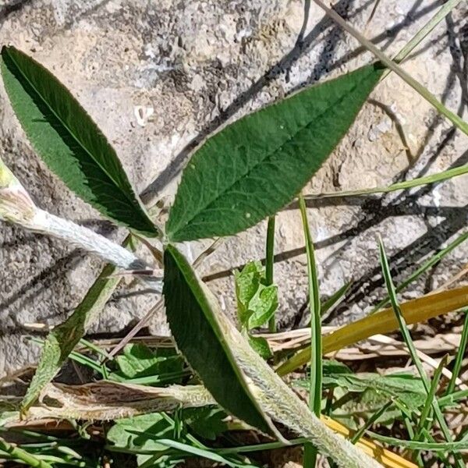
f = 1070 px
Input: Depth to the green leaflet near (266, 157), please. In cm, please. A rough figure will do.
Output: around 14 centimeters
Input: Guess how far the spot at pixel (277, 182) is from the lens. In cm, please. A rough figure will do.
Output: around 15 centimeters
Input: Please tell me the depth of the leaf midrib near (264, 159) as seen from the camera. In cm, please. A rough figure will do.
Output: around 14 centimeters
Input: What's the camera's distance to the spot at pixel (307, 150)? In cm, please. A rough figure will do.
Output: around 14 centimeters
